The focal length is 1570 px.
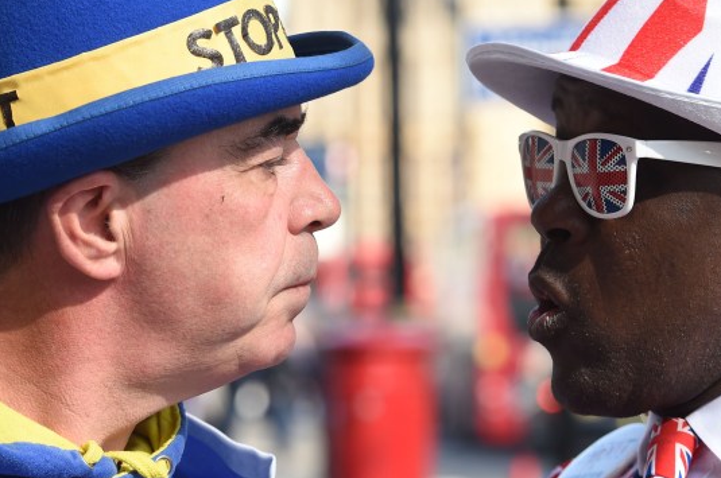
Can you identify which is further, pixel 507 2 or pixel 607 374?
pixel 507 2

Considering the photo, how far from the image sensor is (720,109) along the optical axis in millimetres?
2118

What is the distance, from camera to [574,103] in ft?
7.75

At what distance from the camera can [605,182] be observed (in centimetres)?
225

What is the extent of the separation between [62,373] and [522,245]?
54.5ft

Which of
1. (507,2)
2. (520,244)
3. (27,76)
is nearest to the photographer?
(27,76)

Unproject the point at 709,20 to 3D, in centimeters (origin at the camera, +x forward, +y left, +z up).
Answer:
(220, -48, 30)

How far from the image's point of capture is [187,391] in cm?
233

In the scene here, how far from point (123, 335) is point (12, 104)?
0.37 metres

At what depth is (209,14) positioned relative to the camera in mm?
2222

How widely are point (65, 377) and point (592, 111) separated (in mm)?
859

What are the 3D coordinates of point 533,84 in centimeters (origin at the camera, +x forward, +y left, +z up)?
(258, -28, 25)

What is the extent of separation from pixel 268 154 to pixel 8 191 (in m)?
0.38

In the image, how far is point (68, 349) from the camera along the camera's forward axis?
225 centimetres

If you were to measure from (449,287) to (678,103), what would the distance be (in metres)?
18.2

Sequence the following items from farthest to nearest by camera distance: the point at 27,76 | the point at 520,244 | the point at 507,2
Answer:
the point at 507,2 > the point at 520,244 > the point at 27,76

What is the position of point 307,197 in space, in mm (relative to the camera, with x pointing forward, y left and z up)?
(2337, 78, 62)

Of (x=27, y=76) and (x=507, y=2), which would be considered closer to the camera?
(x=27, y=76)

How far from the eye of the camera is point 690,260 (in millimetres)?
2211

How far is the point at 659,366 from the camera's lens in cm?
224

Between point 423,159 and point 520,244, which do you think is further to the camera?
point 423,159

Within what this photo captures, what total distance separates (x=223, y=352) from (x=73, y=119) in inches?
16.5

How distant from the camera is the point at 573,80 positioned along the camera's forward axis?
2.36 m
